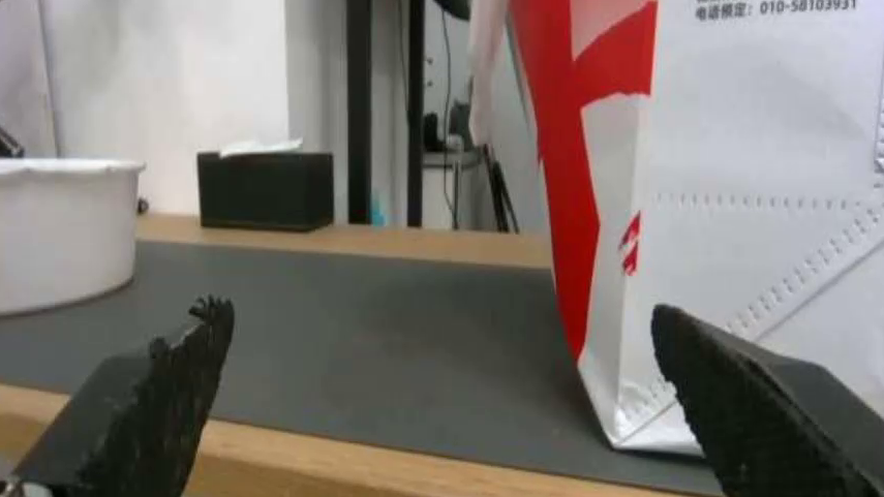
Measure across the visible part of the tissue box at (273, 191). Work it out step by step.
True size ≈ 22.5 cm
Endpoints: (199, 191), (332, 191)
Size in pixels = 332 - 199 = 133 px
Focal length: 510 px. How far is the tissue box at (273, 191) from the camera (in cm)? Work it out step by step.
Distance from the camera = focal length * true size / size in pixels = 510 * 22.5 / 133 = 86.3 cm
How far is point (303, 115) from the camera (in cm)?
99.1
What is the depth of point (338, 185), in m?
1.151
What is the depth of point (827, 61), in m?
0.217
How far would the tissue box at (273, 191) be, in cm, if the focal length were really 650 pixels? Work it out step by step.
Distance from the camera = focal length * true size / size in pixels = 650 * 22.5 / 133 = 110.0 cm
